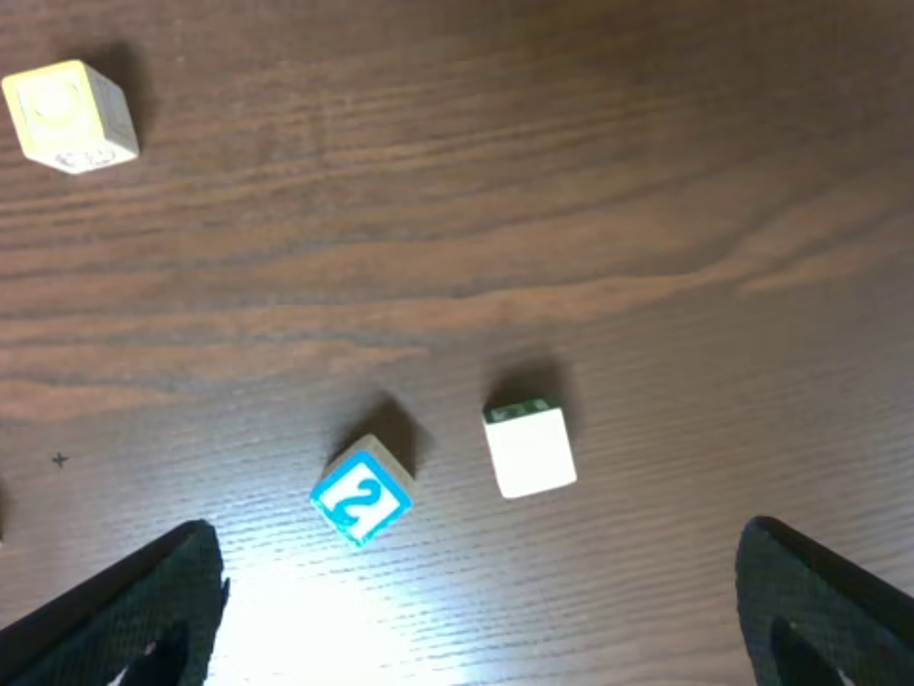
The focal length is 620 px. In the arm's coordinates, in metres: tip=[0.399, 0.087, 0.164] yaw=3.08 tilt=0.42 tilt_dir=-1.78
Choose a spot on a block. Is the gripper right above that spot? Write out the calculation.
Block: pixel (67, 105)
Spot straight below the gripper: (446, 414)
Gap right in the picture ≈ -0.139 m
Gap up in the picture ≈ 0.117 m
Picture right, in the arm's axes = (cos(yaw), sin(yaw)) = (cos(3.08), sin(3.08)) = (-0.998, 0.062)
Picture up, in the arm's axes = (-sin(yaw), cos(yaw)) = (-0.062, -0.998)
Move = gap right · picture right + gap up · picture up = -0.139 · (-0.998, 0.062) + 0.117 · (-0.062, -0.998) = (0.131, -0.125) m
Goal = tip + move = (0.399, 0.087) + (0.131, -0.125) = (0.530, -0.038) m
Length of the move = √(0.131² + (-0.125)²) = 0.181 m
Lined up (within 0.02 m)? 0.181 ≥ 0.02, so no
